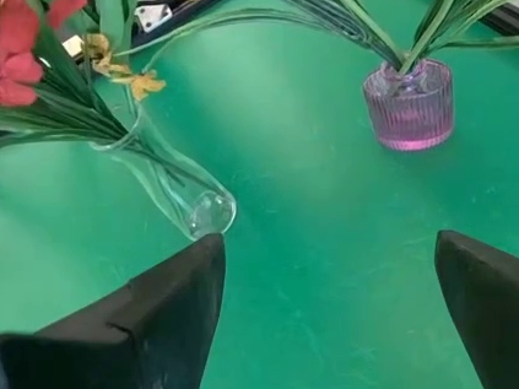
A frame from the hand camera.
left or right the small pink vase: right
camera depth of the small pink vase: 12.4 in
